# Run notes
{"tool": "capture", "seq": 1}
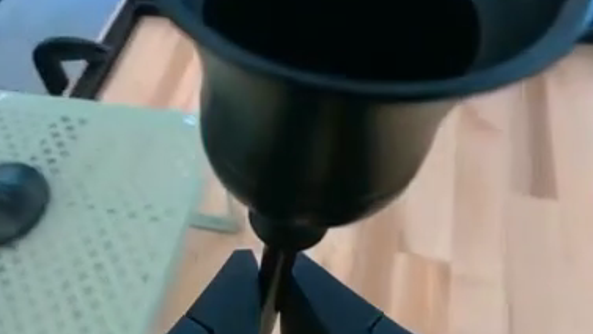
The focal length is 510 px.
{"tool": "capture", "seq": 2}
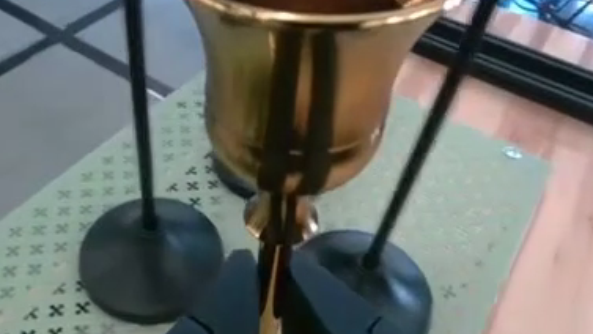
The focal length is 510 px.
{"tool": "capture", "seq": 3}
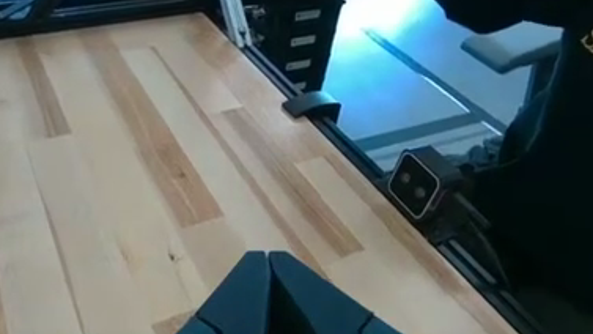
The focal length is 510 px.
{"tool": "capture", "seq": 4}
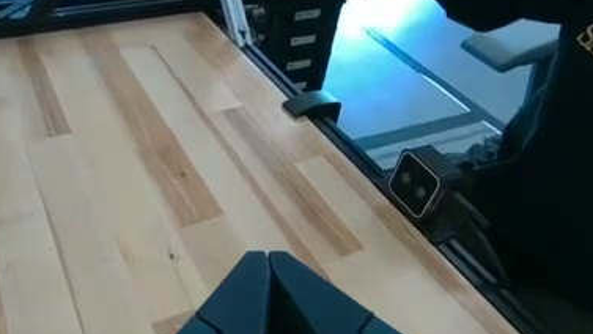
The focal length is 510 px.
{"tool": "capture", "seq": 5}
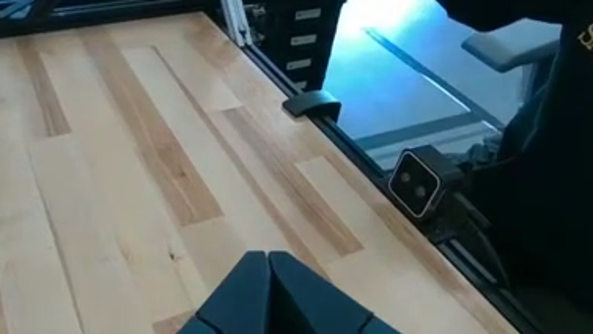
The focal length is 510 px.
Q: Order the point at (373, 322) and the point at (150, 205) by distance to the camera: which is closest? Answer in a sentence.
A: Comparing the point at (373, 322) with the point at (150, 205), the nearer to the camera is the point at (373, 322).
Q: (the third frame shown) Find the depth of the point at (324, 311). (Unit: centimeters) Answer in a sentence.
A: The point at (324, 311) lies at roughly 7.7 cm from the camera.
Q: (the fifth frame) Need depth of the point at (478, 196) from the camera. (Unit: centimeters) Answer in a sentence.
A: Seen from the camera, the point at (478, 196) lies at a depth of 48.5 cm.
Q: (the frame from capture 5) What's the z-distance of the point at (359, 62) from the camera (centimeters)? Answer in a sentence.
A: The point at (359, 62) appears at a camera distance of 259.3 cm.
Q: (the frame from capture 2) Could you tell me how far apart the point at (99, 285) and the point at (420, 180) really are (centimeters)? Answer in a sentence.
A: The 3D distance between the point at (99, 285) and the point at (420, 180) comes to 18.6 cm.
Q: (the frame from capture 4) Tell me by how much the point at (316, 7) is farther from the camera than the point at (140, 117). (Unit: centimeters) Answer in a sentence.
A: The difference in camera distance, the point at (316, 7) minus the point at (140, 117), is 32.1 cm.
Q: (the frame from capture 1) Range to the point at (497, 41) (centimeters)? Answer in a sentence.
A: The point at (497, 41) sits 7.5 cm from the camera.
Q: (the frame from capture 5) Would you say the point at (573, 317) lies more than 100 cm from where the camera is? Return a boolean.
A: false
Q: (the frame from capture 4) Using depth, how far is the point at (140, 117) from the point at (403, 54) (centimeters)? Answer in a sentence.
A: A string stretched from the point at (140, 117) to the point at (403, 54) would measure 239.0 cm.
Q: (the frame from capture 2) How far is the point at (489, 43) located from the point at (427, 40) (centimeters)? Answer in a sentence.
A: The direct distance between the point at (489, 43) and the point at (427, 40) works out to 8.0 cm.
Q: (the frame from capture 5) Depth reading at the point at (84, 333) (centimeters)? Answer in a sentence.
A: The point at (84, 333) has a depth from the camera of 31.3 cm.
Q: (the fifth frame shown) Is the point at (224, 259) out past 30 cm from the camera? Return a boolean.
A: true
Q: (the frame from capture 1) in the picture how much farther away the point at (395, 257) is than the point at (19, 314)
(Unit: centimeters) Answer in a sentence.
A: Along the viewing axis, the point at (395, 257) lies beyond the point at (19, 314) by 17.6 cm.
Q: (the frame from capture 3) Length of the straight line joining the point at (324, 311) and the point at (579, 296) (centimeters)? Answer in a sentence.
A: The point at (579, 296) lies at a distance from the point at (324, 311) of about 44.1 cm.
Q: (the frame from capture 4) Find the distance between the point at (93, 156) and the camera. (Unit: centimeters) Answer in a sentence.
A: The estimated depth of the point at (93, 156) from the camera is 44.9 cm.
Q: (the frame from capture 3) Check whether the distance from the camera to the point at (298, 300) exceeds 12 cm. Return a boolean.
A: false
